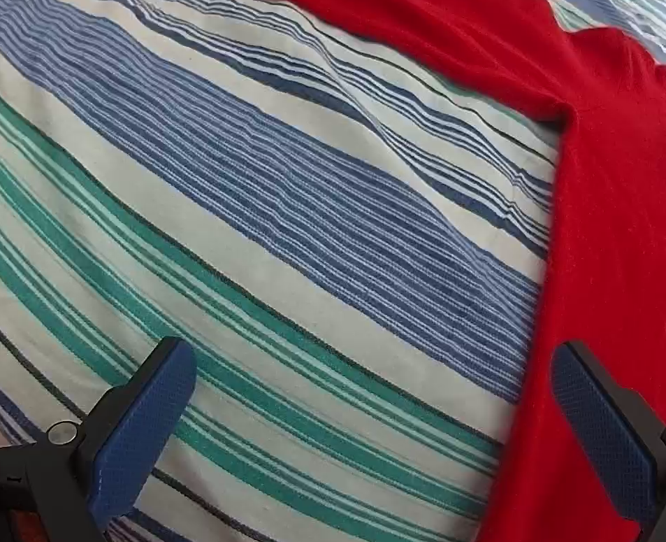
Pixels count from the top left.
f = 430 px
pixel <599, 298> depth (metres) = 0.159
range to pixel <233, 7> (metres) = 0.189
pixel <301, 531> distance from viewpoint (metres) = 0.114
farther object (pixel <335, 358> | pixel <648, 38>) = pixel <648, 38>
dist pixel <233, 7> to pixel <648, 38> (metres) = 0.423
